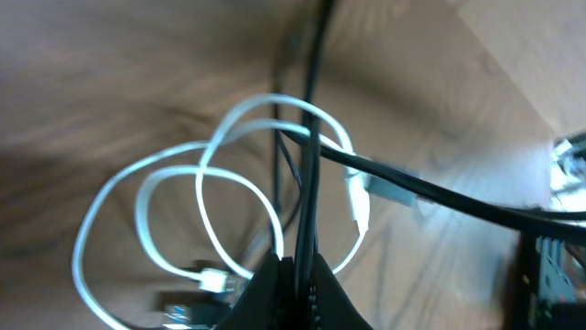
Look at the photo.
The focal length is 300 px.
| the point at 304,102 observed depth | 12.4 inches |
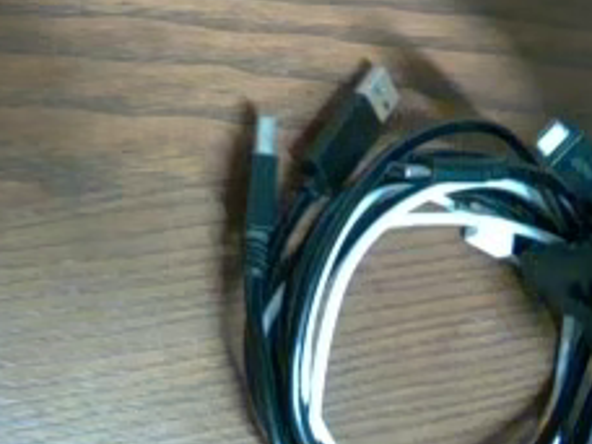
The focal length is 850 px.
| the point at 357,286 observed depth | 9.7 inches |
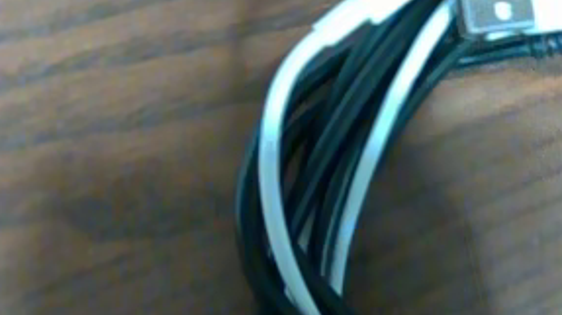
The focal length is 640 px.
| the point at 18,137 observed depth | 5.1 inches |
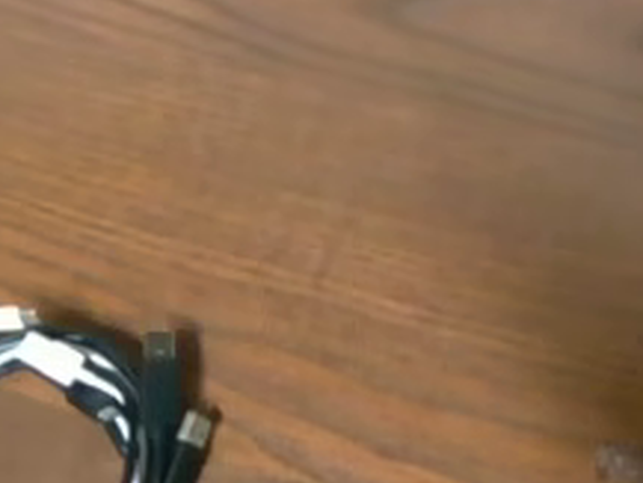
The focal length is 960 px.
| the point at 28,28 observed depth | 19.8 inches |
